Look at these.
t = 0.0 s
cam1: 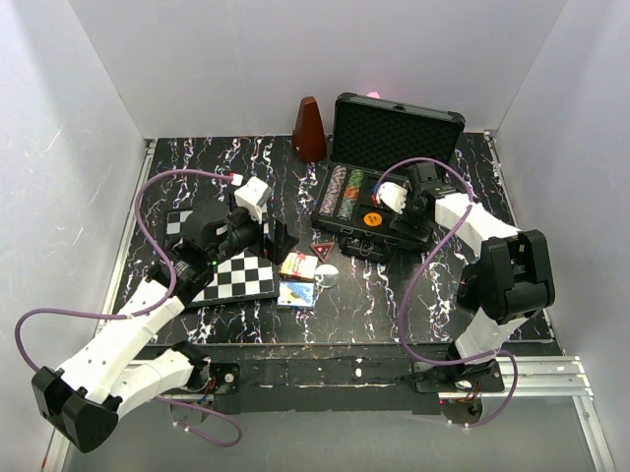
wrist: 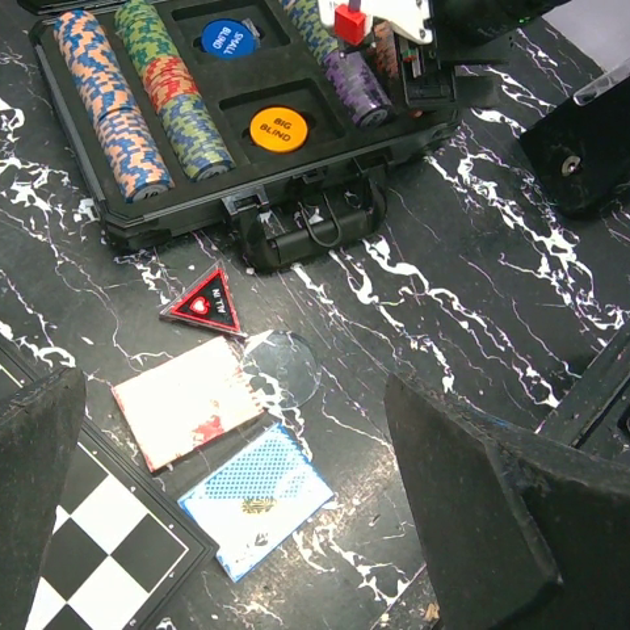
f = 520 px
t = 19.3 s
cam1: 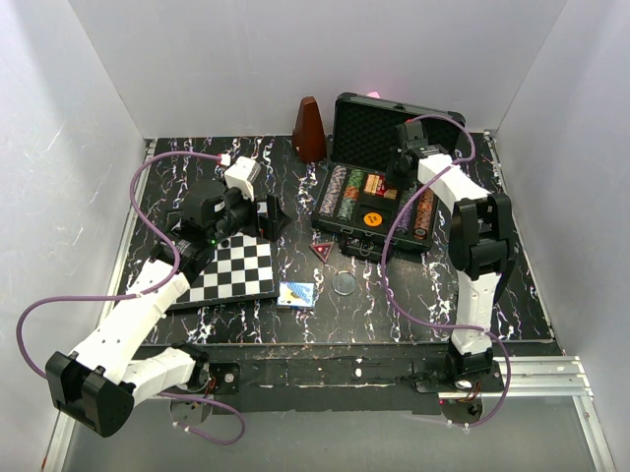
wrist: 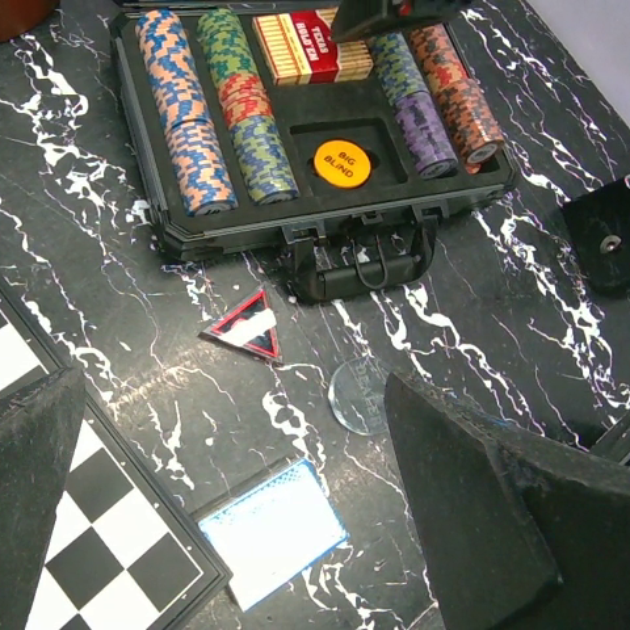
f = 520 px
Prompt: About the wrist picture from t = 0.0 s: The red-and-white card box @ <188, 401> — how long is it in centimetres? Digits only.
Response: 9.2

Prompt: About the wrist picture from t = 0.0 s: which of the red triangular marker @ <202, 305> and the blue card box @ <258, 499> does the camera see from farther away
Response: red triangular marker

